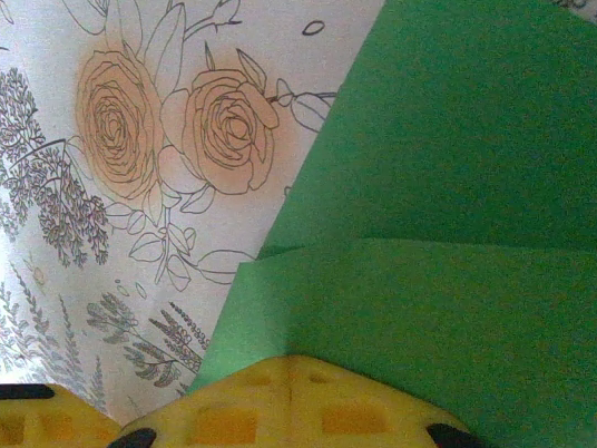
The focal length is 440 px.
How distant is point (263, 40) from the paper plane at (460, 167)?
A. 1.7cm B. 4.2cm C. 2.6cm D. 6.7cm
B
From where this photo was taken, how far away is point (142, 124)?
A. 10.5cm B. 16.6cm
A
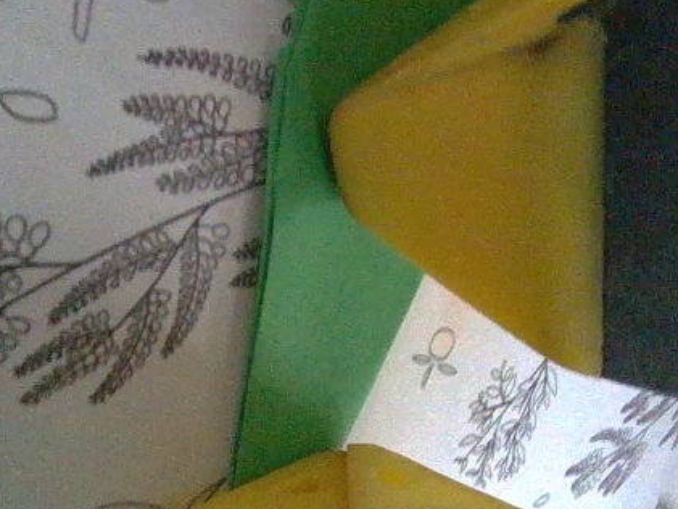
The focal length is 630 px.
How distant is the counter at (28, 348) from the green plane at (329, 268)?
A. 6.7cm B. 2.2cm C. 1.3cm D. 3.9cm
D
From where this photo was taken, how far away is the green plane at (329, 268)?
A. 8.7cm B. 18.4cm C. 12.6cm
A
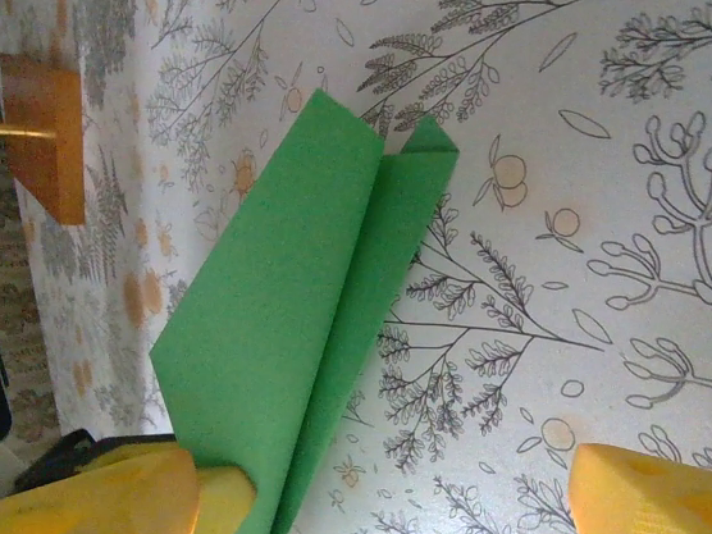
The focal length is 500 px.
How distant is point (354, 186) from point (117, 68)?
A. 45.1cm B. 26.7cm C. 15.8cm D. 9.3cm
B
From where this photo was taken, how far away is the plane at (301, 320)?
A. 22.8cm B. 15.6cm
B
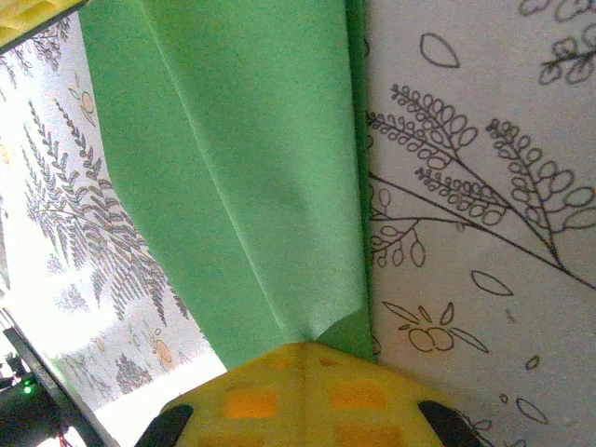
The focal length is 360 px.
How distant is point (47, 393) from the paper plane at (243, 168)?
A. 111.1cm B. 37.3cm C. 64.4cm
B
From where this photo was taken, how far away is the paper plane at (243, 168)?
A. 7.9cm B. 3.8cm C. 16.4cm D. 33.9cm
A
